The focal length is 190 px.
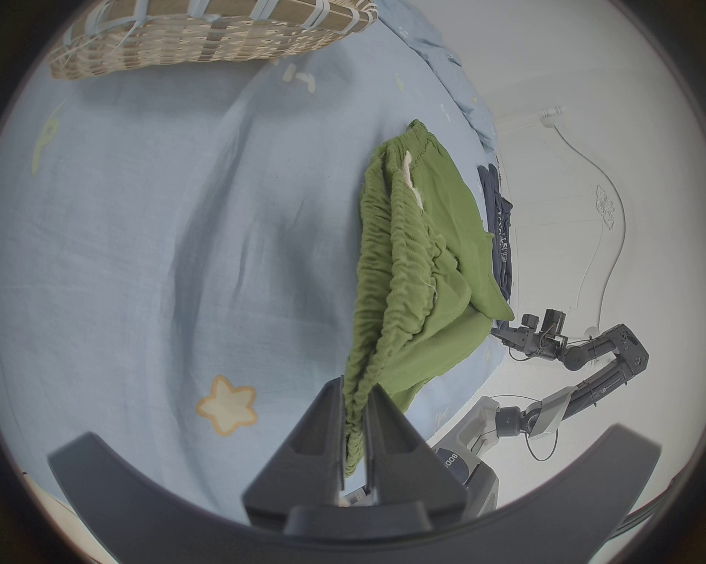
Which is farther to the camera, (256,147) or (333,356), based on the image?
(333,356)

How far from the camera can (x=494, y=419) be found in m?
0.352

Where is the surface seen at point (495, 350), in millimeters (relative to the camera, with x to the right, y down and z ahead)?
(496, 235, 545)

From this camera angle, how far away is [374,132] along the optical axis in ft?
0.538

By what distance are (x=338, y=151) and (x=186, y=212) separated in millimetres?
118

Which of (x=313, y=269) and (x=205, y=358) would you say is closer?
(x=205, y=358)

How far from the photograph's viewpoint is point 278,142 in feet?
0.338

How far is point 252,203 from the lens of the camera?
3.79 inches

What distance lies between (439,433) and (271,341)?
1.139 feet

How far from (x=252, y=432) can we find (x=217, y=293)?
0.087m

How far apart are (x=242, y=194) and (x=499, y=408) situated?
2.222ft

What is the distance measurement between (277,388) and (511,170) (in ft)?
4.514

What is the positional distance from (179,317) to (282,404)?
8.0 cm

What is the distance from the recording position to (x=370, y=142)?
0.520 ft

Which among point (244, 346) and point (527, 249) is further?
point (527, 249)

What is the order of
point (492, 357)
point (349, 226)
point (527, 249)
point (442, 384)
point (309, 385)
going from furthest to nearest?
point (527, 249) → point (492, 357) → point (442, 384) → point (349, 226) → point (309, 385)

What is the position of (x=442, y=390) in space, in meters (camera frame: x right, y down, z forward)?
(0.138, 0.167, 0.253)

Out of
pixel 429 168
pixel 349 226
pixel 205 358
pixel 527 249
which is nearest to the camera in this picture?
pixel 205 358

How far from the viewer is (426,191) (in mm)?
191

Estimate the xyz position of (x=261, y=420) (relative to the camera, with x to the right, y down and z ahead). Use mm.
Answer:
(-56, 85, 95)

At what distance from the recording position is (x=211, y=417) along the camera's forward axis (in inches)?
3.00

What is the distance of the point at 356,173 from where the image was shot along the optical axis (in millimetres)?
147

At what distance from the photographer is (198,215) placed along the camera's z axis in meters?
0.078
